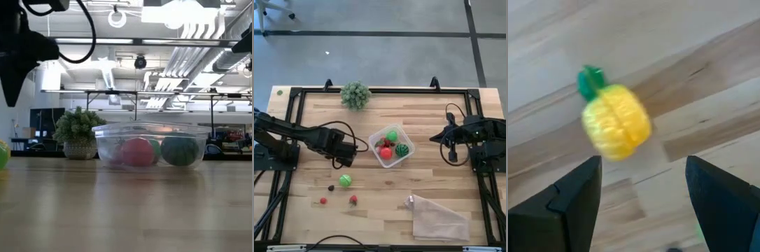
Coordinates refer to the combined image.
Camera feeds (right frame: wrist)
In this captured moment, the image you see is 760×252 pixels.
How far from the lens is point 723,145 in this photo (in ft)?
0.67

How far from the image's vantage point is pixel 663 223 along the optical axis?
0.723ft

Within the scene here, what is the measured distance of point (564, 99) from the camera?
20.4cm

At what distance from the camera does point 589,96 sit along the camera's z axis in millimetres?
183

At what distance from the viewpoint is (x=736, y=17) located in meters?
0.18

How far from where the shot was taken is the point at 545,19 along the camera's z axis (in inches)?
7.64

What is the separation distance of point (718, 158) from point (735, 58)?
3.43 inches

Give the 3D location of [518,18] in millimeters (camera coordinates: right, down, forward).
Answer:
(-101, -94, 195)

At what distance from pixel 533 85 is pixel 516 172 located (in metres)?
0.09

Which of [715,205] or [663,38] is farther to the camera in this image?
[663,38]

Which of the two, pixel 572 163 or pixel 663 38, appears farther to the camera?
pixel 572 163

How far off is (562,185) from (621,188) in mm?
151

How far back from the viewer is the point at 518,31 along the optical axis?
0.20 metres

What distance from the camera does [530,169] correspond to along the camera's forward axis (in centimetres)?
21.9

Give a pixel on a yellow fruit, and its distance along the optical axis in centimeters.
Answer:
(615,120), 16.4 centimeters

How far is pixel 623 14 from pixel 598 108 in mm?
85

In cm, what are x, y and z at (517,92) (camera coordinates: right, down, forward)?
(-10.8, -3.1, 20.5)

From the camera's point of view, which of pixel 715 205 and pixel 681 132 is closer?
pixel 715 205
